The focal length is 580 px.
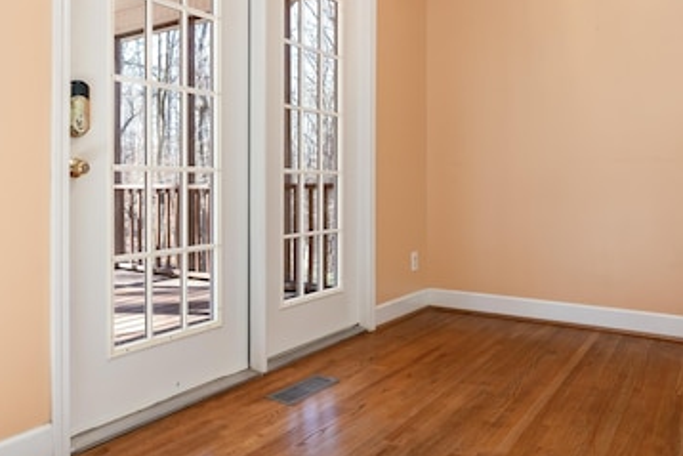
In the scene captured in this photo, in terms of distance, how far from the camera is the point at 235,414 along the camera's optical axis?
2.26 m

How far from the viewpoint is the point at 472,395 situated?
248 cm

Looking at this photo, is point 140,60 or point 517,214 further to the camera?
point 517,214

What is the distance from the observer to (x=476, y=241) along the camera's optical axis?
389 centimetres

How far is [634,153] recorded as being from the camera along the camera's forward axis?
10.9 feet

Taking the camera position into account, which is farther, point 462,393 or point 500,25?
point 500,25

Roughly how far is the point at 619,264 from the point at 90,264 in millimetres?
2858

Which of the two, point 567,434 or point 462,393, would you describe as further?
point 462,393

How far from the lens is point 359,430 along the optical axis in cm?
214

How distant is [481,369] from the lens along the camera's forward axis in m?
2.81

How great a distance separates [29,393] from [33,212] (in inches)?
21.4

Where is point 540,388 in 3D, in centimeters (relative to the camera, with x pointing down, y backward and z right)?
(68, -256, 86)

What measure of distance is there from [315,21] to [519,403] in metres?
2.12

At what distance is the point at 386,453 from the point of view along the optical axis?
1965 millimetres

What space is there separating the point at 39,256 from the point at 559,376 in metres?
2.21

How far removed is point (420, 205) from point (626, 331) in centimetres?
145

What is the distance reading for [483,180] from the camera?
151 inches

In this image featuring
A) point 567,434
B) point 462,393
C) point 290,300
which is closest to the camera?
point 567,434

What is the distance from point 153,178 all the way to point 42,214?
20.1 inches

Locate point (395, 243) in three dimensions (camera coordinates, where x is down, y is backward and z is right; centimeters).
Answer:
(9, -373, 35)

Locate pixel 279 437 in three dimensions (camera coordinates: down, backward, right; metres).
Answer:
(0.72, -2.06, -0.21)

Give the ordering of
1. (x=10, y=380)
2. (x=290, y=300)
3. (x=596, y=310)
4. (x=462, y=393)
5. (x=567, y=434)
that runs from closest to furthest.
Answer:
(x=10, y=380) < (x=567, y=434) < (x=462, y=393) < (x=290, y=300) < (x=596, y=310)

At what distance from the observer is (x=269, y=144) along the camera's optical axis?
271 cm
